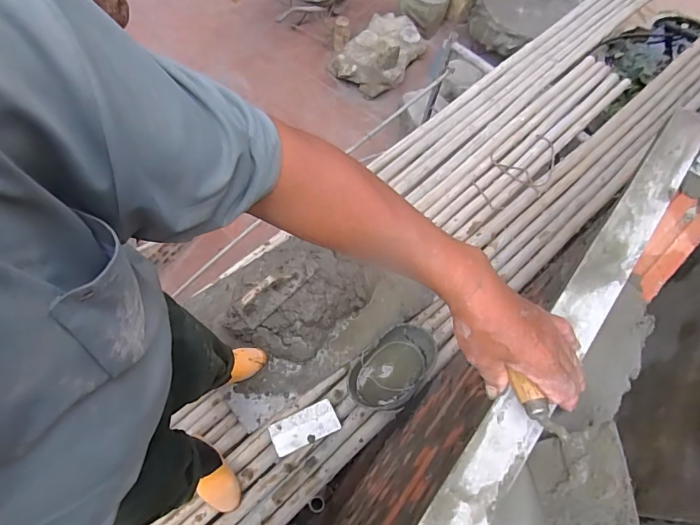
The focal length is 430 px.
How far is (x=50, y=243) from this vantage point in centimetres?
21.8

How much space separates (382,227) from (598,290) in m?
0.286

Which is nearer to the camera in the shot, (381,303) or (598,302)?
(598,302)

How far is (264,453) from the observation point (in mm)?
1284

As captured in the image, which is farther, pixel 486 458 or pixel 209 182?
pixel 486 458

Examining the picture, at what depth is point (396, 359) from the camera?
1.415m

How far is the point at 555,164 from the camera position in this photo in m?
1.997

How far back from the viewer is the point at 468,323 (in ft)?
1.250

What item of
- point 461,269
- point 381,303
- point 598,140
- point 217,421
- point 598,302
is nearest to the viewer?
point 461,269

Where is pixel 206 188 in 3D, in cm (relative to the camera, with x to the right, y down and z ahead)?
(-10.1, -5.1, 29.7)

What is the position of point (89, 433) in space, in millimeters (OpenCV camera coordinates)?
(-183, 120, 288)

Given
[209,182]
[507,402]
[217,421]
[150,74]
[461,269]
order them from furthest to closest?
[217,421] → [507,402] → [461,269] → [209,182] → [150,74]

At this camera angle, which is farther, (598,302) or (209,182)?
(598,302)

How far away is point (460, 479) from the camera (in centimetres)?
38.9

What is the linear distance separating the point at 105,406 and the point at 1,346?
13.3cm

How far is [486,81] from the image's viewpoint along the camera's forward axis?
2.183m

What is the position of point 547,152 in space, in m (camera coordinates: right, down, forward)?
(0.896, -0.498, 2.029)

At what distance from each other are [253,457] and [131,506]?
2.128 feet

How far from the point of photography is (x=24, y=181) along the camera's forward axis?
187 millimetres

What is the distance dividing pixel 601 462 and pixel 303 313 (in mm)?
1089

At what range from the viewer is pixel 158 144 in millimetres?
259

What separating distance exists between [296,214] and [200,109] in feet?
0.366

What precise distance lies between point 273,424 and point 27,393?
1186 millimetres
